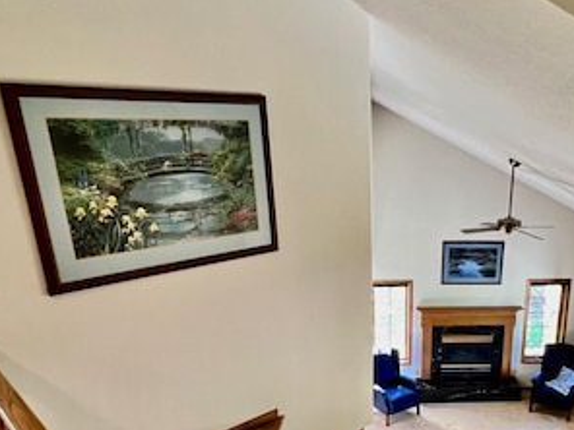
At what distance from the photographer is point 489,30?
1.41 metres

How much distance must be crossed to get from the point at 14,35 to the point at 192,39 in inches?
24.5

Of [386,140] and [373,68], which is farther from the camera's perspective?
[386,140]

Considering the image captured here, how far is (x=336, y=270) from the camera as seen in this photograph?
9.90ft

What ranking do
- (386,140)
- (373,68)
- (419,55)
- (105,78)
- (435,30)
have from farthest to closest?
(386,140), (373,68), (419,55), (105,78), (435,30)

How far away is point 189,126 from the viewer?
2419 mm

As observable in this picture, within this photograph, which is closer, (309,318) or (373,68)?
(309,318)

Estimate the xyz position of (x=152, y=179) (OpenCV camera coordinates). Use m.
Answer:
(-0.52, -0.12, 2.36)

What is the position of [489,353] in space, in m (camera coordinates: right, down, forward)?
(3.11, 2.11, 7.41)

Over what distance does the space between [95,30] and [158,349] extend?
1266mm

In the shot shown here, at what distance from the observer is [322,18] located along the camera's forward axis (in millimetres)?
2786

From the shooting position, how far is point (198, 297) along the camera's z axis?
8.30ft

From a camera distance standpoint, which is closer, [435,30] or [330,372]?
[435,30]

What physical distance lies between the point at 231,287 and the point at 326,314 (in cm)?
66

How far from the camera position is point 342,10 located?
2.84 meters

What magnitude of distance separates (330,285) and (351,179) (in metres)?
0.62

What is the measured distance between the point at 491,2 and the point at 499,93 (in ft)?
3.60

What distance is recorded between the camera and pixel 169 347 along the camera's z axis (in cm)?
246

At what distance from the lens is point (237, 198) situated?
2.60 metres

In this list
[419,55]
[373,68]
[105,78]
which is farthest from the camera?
[373,68]

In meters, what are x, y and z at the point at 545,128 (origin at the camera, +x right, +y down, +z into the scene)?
(1.23, -0.41, 2.39)

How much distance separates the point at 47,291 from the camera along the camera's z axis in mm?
2151

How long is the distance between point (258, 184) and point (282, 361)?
37.7 inches
